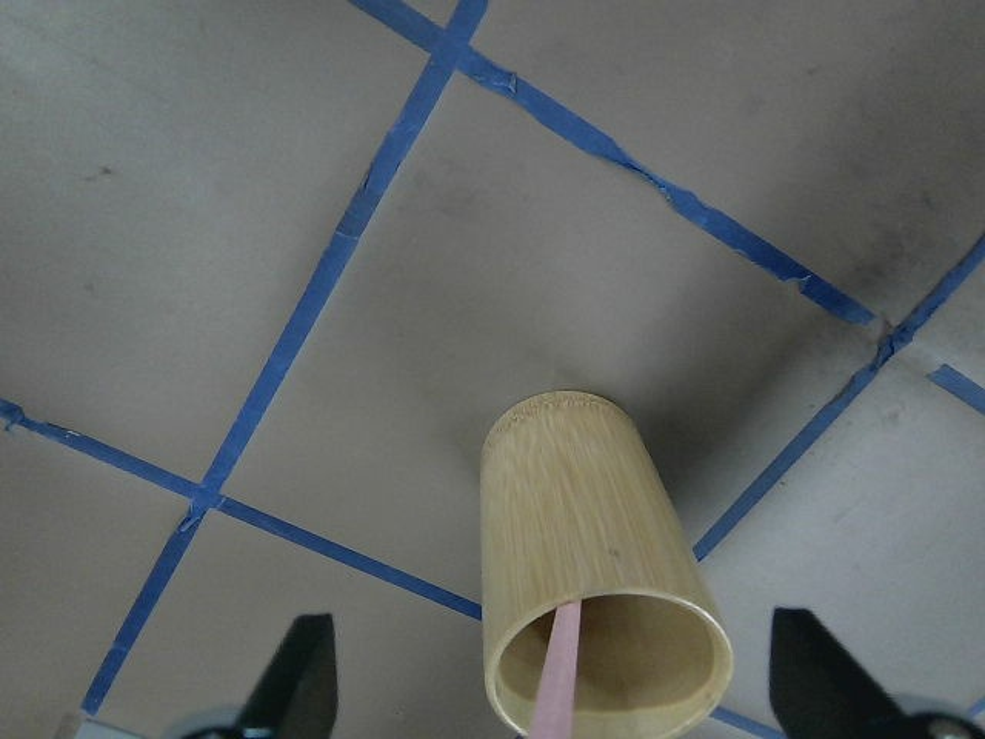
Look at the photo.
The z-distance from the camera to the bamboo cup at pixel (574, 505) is 259 mm.
